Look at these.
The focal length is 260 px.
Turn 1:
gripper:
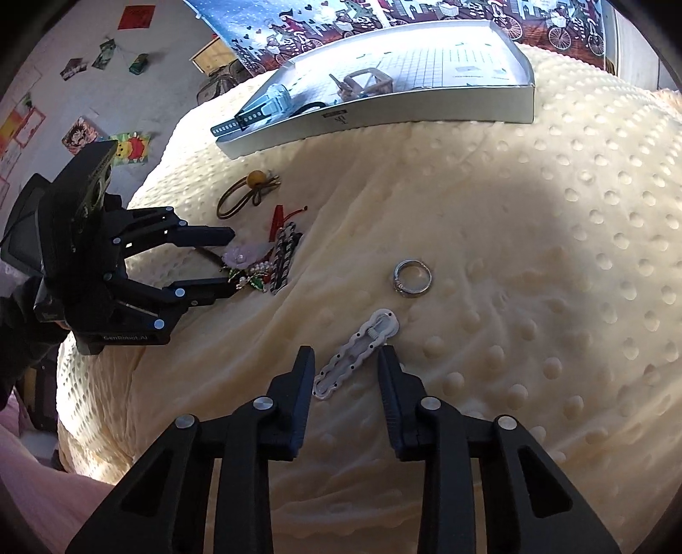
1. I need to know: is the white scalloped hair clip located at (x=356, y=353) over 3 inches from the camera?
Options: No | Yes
Yes
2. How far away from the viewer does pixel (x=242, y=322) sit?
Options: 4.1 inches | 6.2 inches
6.2 inches
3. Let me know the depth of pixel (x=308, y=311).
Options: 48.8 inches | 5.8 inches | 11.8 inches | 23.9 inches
5.8 inches
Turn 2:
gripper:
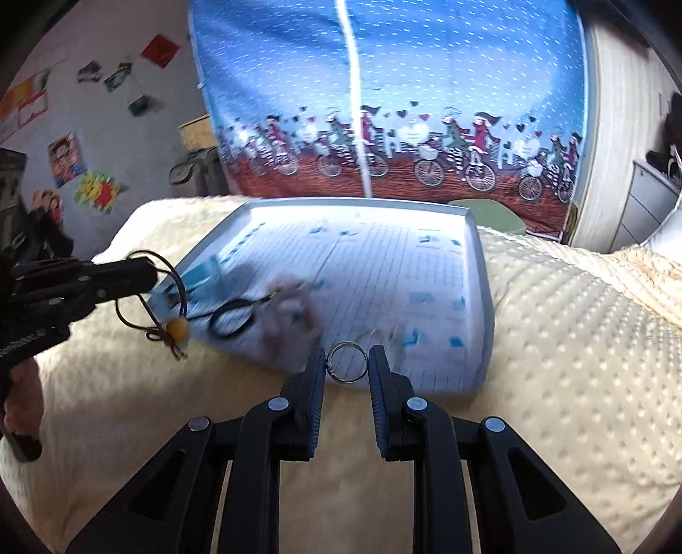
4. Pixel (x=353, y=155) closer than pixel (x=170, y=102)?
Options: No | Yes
Yes
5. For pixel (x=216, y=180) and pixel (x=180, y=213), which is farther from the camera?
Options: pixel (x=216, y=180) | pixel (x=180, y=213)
pixel (x=216, y=180)
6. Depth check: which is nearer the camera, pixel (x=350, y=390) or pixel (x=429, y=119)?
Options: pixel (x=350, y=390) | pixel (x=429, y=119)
pixel (x=350, y=390)
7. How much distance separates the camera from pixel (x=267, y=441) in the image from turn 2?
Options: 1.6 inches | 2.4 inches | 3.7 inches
2.4 inches
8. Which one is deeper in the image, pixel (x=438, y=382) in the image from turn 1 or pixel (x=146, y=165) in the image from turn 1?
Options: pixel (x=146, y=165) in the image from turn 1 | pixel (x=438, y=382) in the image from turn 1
pixel (x=146, y=165) in the image from turn 1
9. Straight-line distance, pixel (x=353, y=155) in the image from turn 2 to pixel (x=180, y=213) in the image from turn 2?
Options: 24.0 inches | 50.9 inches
24.0 inches
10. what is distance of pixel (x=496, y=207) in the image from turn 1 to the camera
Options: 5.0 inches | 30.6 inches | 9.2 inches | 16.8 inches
5.0 inches
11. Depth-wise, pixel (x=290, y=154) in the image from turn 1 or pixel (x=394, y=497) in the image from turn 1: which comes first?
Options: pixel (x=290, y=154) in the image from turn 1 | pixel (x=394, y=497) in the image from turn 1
pixel (x=394, y=497) in the image from turn 1
